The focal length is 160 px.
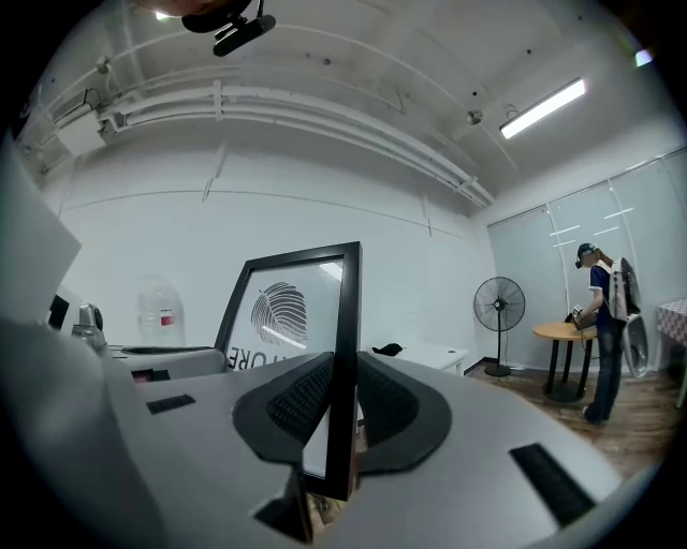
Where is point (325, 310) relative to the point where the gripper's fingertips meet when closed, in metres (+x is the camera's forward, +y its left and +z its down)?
(0.026, 0.007, -0.021)

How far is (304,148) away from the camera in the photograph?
1555mm

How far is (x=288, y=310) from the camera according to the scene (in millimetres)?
140

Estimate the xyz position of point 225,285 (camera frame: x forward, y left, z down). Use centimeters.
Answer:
(107.2, 88.7, 9.9)

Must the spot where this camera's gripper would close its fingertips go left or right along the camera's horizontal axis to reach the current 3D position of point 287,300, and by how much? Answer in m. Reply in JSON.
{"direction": "left", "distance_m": 0.045}

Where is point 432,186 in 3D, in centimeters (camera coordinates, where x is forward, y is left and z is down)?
(233.2, -149.4, -145.9)

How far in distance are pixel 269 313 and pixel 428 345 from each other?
5.742 feet

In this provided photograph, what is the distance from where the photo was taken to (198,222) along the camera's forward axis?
1.04 metres

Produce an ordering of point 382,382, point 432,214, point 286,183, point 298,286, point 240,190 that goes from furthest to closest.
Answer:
point 432,214
point 286,183
point 240,190
point 298,286
point 382,382

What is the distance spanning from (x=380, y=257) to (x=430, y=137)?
2033 millimetres

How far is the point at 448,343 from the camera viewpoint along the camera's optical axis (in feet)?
5.95

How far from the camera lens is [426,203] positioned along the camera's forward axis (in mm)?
2156

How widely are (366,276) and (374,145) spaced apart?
137.9cm

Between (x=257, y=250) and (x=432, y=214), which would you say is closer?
(x=257, y=250)

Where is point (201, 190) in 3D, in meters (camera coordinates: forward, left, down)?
(1.077, 1.265, -0.738)

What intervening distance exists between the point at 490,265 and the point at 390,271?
2.23 meters

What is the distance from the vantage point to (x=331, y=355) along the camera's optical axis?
103 millimetres

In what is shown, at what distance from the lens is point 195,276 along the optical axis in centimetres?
99.0

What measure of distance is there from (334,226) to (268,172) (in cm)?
85.6

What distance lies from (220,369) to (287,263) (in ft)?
0.44

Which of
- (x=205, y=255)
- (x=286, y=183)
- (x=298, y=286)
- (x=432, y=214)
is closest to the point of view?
(x=298, y=286)

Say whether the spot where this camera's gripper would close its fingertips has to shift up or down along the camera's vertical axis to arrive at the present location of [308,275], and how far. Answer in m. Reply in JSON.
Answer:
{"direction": "up", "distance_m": 0.051}

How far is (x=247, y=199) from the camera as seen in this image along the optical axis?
1.24 meters

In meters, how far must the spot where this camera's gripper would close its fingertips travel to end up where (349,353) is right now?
0.01

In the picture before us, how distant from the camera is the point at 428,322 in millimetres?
1737

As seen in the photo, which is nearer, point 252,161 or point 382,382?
point 382,382
